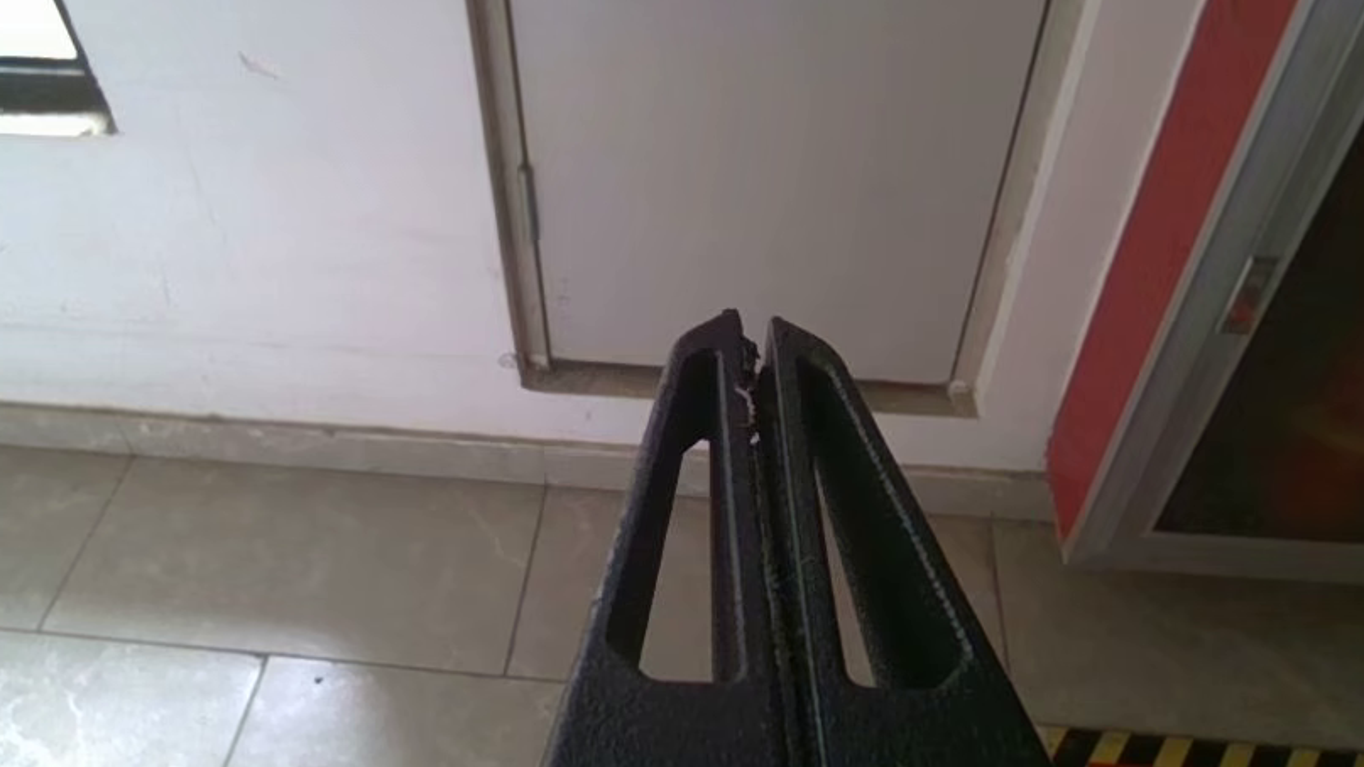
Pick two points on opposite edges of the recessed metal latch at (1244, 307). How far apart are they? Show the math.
Real size ≈ 7.8 cm
Endpoints: (1232, 336), (1266, 256)
Size in the image = √((1266 - 1232)² + (336 - 256)²) = 87 px
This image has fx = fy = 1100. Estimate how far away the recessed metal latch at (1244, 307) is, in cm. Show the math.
Depth = focal length × real size / size in the image = 1100 × 7.8 / 87 = 98.6 cm
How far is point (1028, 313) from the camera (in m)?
1.211
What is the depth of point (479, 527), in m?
1.453
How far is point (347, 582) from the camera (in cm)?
139.8
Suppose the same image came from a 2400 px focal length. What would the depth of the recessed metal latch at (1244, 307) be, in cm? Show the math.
Depth = focal length × real size / size in the image = 2400 × 7.8 / 87 = 215.2 cm
